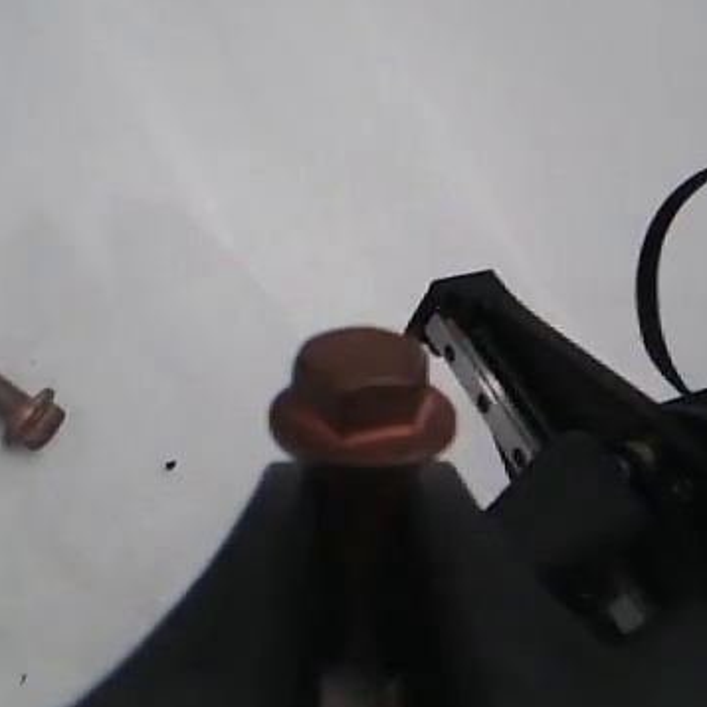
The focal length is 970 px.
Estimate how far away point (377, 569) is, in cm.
11.0
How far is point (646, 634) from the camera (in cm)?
17.6
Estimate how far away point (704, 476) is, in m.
0.189
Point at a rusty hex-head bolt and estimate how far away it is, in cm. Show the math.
Position in the image: (359, 406)
Opposite edges: (278, 397), (444, 397)
Size in the image = 444 - 278 = 166 px
Real size ≈ 1.9 cm
Depth = focal length * real size / size in the image = 970 * 1.9 / 166 = 11.1 cm
